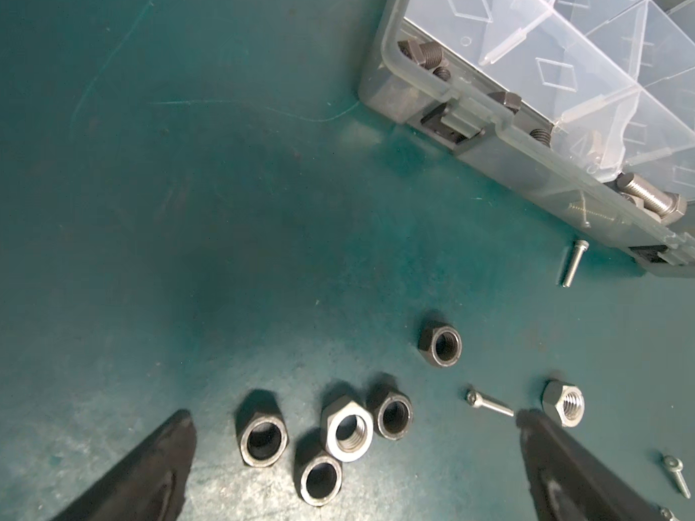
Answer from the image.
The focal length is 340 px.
For a 0.06 m opening, is the silver nut at pixel 346,447 narrow enough?
yep
Does the silver nut at pixel 346,447 or the silver bolt at pixel 476,399 sit farther from the camera?
the silver bolt
Where along the depth axis is the thin silver screw at pixel 673,464, counting from the camera?
0.264 m
